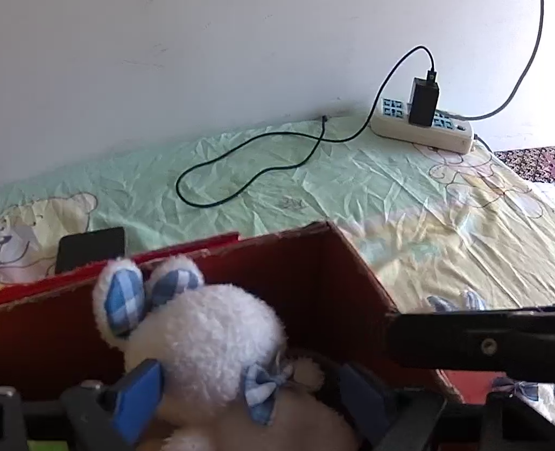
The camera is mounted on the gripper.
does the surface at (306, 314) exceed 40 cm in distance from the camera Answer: no
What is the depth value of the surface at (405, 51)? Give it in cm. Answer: 62.3
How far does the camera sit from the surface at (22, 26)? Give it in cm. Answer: 37.2
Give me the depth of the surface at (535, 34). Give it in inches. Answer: 27.7
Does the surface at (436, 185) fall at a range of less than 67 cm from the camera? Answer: yes
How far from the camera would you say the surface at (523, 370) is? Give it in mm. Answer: 79
